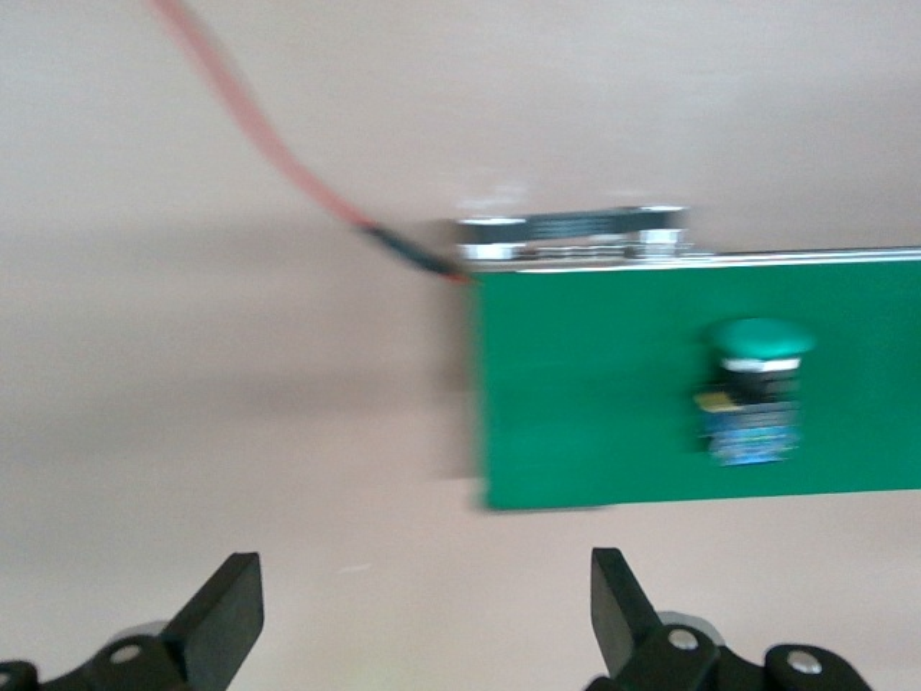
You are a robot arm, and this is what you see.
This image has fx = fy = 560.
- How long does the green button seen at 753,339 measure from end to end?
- 5.6 centimetres
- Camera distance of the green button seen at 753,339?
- 30.0 centimetres
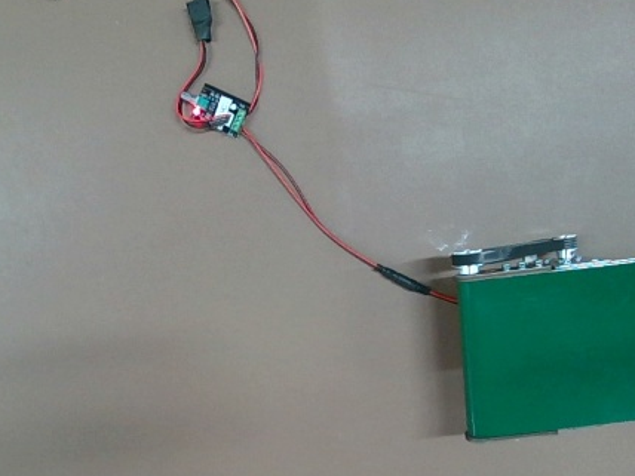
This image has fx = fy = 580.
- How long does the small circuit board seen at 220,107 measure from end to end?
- 4.8 centimetres
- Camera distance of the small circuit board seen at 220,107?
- 54.8 centimetres
